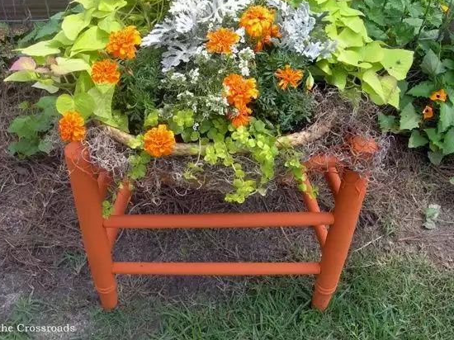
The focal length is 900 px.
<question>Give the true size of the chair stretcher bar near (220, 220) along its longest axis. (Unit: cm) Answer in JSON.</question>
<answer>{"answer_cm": 36}</answer>
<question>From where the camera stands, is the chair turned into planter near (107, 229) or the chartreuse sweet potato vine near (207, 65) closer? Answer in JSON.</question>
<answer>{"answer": "chartreuse sweet potato vine"}</answer>
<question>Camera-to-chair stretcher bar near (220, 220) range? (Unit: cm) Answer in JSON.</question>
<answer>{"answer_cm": 140}</answer>
